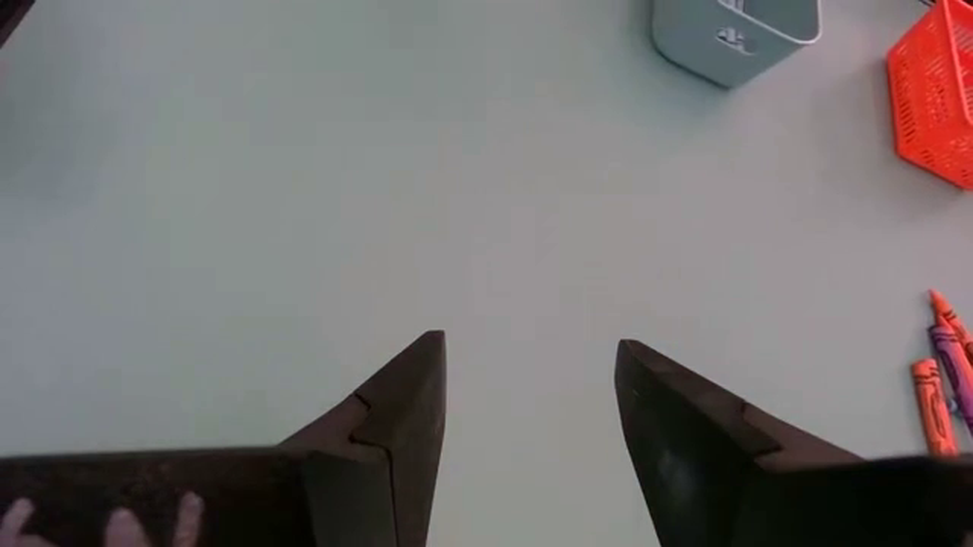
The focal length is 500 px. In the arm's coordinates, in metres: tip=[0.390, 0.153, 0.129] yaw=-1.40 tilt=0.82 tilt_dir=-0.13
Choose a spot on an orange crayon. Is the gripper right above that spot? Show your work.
Orange crayon: pixel (937, 426)
Where the gripper would land: (428, 425)
Offset right in the picture ≈ 0.338 m
Offset up in the picture ≈ 0.013 m
Picture right, in the arm's axes = (cos(yaw), sin(yaw)) = (cos(-1.40), sin(-1.40)) = (0.170, -0.985)
Picture up, in the arm's axes = (-sin(yaw), cos(yaw)) = (0.985, 0.170)
Move = offset right × picture right + offset up × picture up = 0.338 × (0.170, -0.985) + 0.013 × (0.985, 0.170) = (0.070, -0.331) m
New position = tip + move = (0.390, 0.153) + (0.070, -0.331) = (0.460, -0.178) m
Distance to move = √(0.070² + (-0.331)²) = 0.338 m
Lined up (within 0.02 m)? 0.338 ≥ 0.02, so no
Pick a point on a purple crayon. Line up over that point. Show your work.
Purple crayon: pixel (947, 344)
Where the gripper would land: (428, 425)
Offset right in the picture ≈ 0.373 m
Offset up in the picture ≈ 0.070 m
Picture right, in the arm's axes = (cos(yaw), sin(yaw)) = (cos(-1.40), sin(-1.40)) = (0.170, -0.985)
Picture up, in the arm's axes = (-sin(yaw), cos(yaw)) = (0.985, 0.170)
Move = offset right × picture right + offset up × picture up = 0.373 × (0.170, -0.985) + 0.070 × (0.985, 0.170) = (0.132, -0.356) m
New position = tip + move = (0.390, 0.153) + (0.132, -0.356) = (0.522, -0.203) m
Distance to move = √(0.132² + (-0.356)²) = 0.380 m
Already lined up (within 0.02 m)? 0.380 ≥ 0.02, so no
